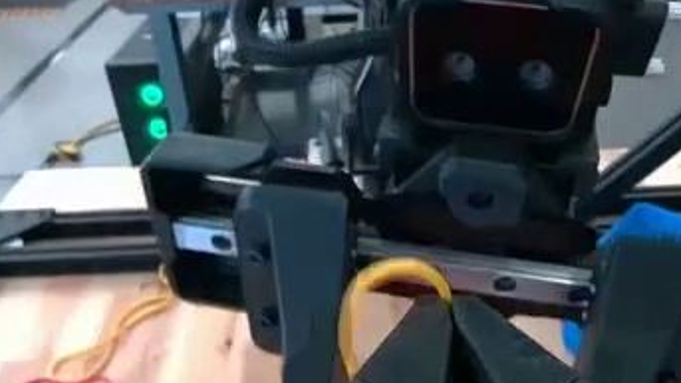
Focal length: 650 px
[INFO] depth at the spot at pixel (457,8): 14.3 cm
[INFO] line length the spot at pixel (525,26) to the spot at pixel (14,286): 55.1 cm
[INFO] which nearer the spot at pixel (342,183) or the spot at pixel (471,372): the spot at pixel (471,372)
